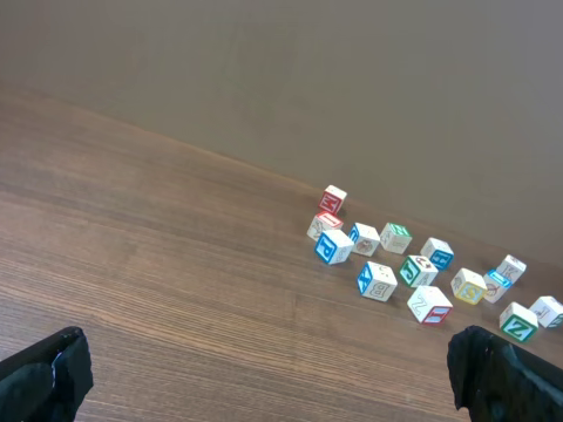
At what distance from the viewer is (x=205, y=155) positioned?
602mm

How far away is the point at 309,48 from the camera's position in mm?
546

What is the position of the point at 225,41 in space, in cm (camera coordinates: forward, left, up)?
(54.3, 8.0, 24.3)

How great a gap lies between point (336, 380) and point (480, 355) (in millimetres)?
256

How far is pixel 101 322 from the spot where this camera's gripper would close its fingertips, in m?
0.24

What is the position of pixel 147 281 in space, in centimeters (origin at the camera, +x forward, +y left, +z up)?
(33.5, 11.9, -6.3)

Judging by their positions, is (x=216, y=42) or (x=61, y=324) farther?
(x=216, y=42)

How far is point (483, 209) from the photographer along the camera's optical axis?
2.200 ft

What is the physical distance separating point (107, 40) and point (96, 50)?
0.93 inches

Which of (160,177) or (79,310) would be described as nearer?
(79,310)

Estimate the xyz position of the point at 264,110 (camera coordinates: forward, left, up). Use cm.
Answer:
(59.2, 2.7, 15.6)

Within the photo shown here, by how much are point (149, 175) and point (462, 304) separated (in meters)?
0.44

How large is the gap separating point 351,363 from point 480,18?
0.49 m

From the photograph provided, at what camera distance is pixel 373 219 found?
621mm

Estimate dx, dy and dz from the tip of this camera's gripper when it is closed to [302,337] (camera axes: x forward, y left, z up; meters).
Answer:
(0.249, -0.021, -0.080)

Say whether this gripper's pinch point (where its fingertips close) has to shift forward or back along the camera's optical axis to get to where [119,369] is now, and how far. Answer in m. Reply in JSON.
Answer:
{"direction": "forward", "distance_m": 0.163}

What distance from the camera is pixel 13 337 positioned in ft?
0.82

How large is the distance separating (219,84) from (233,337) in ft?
1.29

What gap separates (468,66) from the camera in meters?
0.56

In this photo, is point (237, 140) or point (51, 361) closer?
point (51, 361)

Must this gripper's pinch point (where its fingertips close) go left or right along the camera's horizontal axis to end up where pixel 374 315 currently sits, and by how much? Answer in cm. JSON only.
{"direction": "right", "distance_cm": 10.2}

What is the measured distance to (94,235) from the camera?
361 millimetres

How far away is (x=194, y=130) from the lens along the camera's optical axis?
23.97 inches

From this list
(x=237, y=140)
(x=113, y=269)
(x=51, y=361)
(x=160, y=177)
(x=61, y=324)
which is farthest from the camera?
(x=237, y=140)

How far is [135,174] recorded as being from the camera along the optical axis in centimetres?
48.0

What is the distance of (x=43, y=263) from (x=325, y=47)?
0.45m

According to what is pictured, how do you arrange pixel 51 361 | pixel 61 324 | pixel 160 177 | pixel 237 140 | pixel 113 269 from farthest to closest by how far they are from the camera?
pixel 237 140 > pixel 160 177 > pixel 113 269 > pixel 61 324 > pixel 51 361
